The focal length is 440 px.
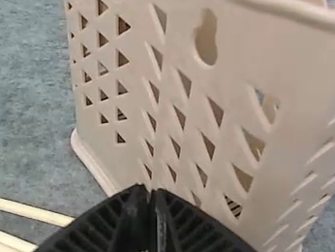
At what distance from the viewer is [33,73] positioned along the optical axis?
309mm

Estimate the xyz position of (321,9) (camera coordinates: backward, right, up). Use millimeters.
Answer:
(-93, 33, 25)

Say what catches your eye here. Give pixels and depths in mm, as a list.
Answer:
- basket (250,72): 114 mm

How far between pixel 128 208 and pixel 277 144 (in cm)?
4.5

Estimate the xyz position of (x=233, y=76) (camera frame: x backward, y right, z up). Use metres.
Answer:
(-0.121, 0.018, 0.014)

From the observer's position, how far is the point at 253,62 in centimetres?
11.2

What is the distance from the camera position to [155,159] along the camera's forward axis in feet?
0.602

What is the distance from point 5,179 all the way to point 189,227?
0.161 m

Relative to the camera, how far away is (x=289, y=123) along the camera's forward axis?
0.116 m

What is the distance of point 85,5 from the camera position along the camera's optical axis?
0.182 meters

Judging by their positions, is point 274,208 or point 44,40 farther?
point 44,40

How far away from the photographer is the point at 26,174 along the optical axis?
247mm

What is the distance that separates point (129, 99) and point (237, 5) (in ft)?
0.274

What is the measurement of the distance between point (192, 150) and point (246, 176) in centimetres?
2.4

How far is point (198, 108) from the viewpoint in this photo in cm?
14.1

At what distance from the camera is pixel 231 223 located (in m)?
0.154

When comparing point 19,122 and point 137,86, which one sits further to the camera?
point 19,122

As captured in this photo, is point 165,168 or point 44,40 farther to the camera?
point 44,40
